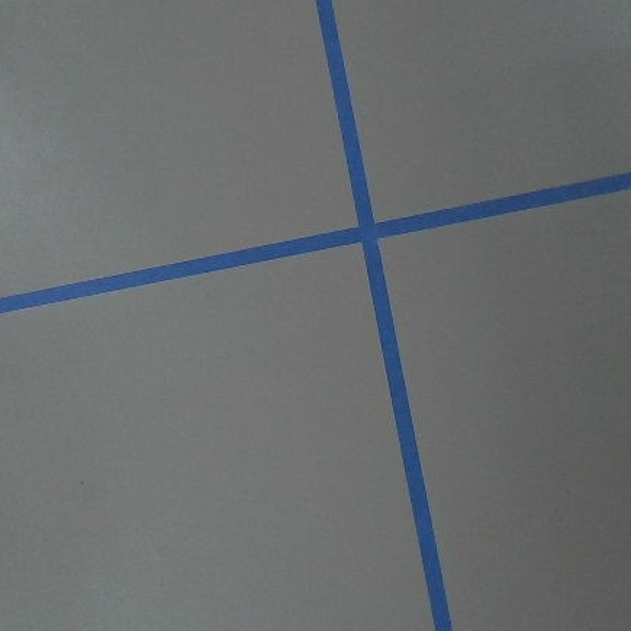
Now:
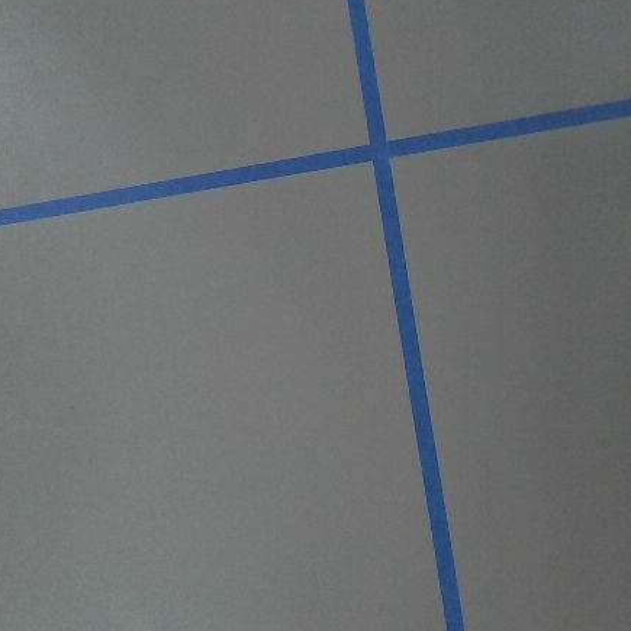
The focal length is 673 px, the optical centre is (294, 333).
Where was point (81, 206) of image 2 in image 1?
[88, 291]
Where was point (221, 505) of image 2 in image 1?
[226, 575]
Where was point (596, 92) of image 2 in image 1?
[573, 171]
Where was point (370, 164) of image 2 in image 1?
[359, 245]
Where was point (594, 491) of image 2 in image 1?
[586, 555]
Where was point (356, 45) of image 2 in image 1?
[343, 134]
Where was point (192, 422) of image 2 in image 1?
[196, 495]
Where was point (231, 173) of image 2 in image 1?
[229, 256]
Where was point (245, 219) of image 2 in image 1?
[243, 300]
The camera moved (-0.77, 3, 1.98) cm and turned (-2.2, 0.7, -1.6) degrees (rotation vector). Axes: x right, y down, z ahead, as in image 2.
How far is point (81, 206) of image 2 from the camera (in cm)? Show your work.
Same point in image 1: (88, 291)
Lens distortion: small
With the camera's turn undone = (88, 291) rotated by (2.2, -0.7, 1.6) degrees = (80, 259)
Shift in y = 259 - 206 = 53 px
Pixels from centre = 259 - 333 = -74 px
Depth = (focal length * move down - pixels from centre * move ahead) / shift = (673 * 3 - (-74) * 1.98) / 53 = (2019 - (-146.52)) / 53 = 2165.52 / 53 = 40.9 cm
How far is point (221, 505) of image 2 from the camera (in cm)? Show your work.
Same point in image 1: (226, 575)
Lens distortion: small
With the camera's turn undone = (226, 575) rotated by (2.2, -0.7, 1.6) degrees = (212, 544)
Shift in y = 544 - 505 = 39 px
Pixels from centre = 544 - 333 = 211 px
Depth = (focal length * move down - pixels from centre * move ahead) / shift = (673 * 3 - 211 * 1.98) / 39 = (2019 - 417.78) / 39 = 1601.22 / 39 = 41.1 cm
